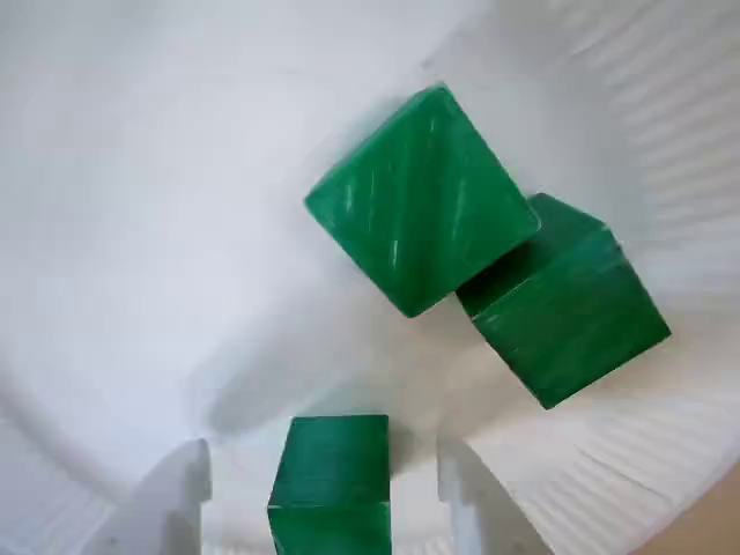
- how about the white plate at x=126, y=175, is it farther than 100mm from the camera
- nope
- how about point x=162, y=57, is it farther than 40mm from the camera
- yep
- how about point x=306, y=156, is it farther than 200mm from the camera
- nope
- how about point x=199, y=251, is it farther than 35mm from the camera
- yep
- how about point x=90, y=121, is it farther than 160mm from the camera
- nope
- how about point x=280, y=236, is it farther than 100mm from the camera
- nope
